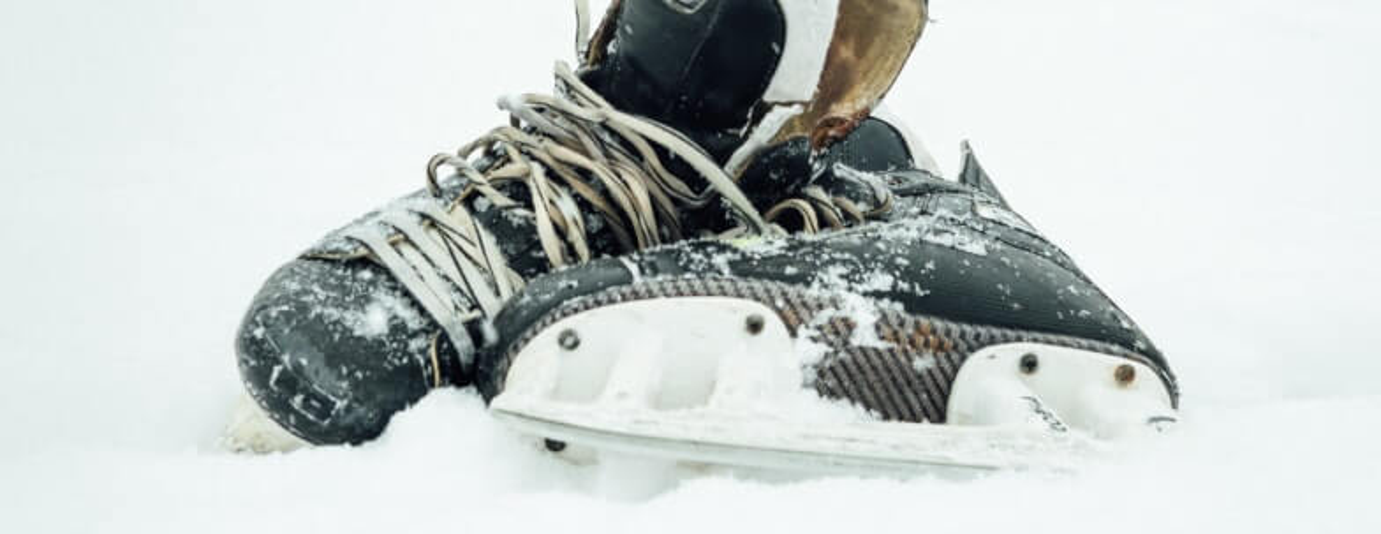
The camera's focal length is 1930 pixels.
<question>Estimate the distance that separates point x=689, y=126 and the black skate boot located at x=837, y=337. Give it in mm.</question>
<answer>181 mm</answer>
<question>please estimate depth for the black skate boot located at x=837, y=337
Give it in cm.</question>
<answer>81.0 cm</answer>
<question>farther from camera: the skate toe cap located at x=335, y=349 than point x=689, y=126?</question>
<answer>nope</answer>
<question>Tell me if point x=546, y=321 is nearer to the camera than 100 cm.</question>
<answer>yep</answer>
